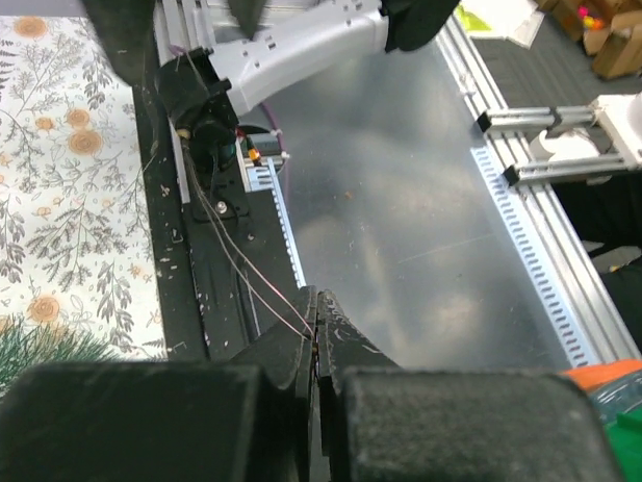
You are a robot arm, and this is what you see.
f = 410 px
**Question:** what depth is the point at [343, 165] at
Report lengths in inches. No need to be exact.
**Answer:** around 24 in

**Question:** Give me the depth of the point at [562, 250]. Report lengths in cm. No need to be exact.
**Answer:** around 63 cm

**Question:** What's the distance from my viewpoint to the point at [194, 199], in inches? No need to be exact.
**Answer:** around 20 in

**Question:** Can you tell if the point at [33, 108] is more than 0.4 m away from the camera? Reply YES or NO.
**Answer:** YES

